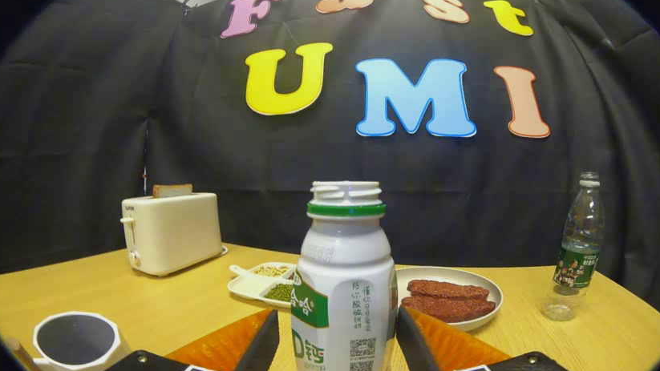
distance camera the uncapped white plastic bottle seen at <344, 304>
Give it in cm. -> 10.0 cm.
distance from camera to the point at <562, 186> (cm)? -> 54.9 cm.
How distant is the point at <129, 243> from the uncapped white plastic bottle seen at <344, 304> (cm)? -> 51.5 cm.
